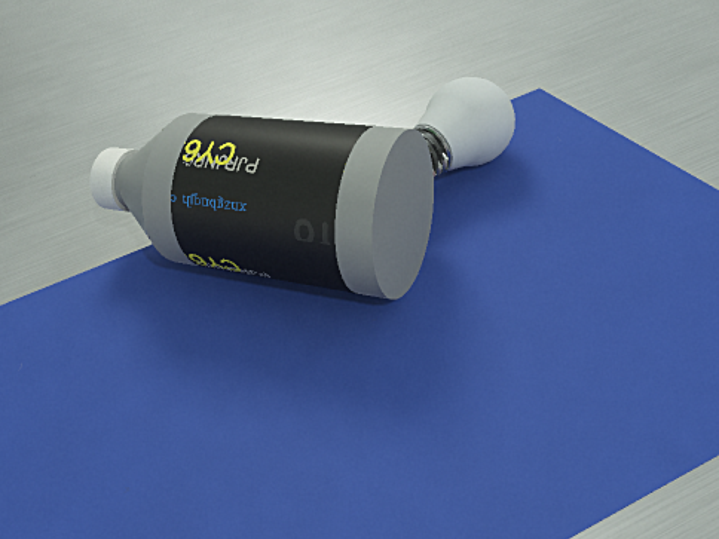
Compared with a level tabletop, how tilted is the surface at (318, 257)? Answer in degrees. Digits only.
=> 88
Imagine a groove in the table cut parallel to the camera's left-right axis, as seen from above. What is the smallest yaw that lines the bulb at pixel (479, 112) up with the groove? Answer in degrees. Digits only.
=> 45
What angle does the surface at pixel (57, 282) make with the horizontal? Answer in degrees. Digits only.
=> 2
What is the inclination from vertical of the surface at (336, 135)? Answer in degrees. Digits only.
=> 87
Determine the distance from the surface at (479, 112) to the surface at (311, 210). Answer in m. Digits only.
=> 0.11
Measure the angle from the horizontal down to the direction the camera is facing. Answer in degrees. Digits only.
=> 40
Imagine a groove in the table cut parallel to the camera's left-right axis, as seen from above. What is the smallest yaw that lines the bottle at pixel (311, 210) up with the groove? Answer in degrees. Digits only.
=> 23
